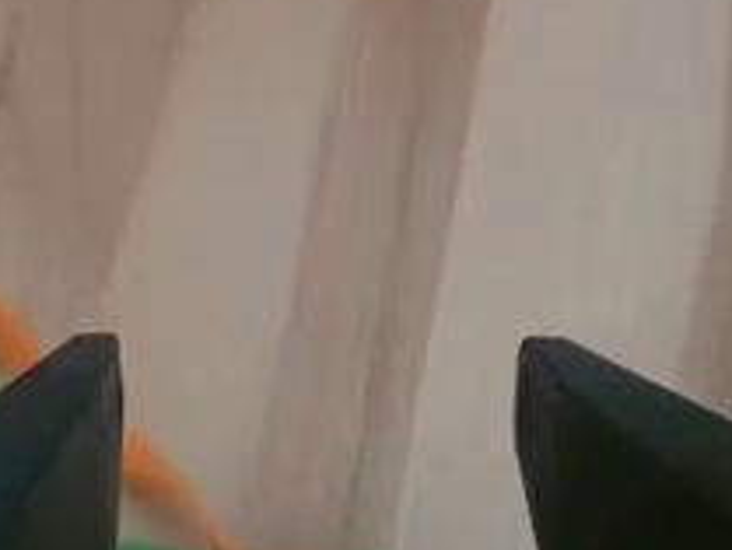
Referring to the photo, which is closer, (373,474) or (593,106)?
(373,474)

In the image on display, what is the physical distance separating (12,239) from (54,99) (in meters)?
0.024

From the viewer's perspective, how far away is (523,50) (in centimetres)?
19.1

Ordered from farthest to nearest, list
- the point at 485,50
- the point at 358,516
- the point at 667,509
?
the point at 485,50
the point at 358,516
the point at 667,509

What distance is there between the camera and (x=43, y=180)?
161 mm

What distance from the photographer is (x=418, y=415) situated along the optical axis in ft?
0.535

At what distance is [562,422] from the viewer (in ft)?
0.316

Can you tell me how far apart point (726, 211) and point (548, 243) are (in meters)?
0.032

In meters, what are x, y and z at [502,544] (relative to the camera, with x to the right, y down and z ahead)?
(0.018, 0.036, 0.160)

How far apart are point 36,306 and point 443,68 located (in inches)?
3.00

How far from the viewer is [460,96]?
0.185m

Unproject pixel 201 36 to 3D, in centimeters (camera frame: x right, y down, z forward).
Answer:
(-2.6, -3.8, 17.6)

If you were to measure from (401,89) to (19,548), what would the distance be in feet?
0.405

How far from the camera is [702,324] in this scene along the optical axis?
0.181m

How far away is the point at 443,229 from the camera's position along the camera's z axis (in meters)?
0.175

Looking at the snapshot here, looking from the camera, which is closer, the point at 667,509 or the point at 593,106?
the point at 667,509

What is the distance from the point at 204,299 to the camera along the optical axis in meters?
0.161

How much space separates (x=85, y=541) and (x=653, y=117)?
13.1cm

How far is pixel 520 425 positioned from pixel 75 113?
0.091 m

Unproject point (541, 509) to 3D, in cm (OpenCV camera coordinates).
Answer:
(1.4, 2.0, 10.1)

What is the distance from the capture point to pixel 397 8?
188mm

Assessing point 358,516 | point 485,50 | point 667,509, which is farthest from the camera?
point 485,50

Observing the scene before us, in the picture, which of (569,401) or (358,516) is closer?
(569,401)
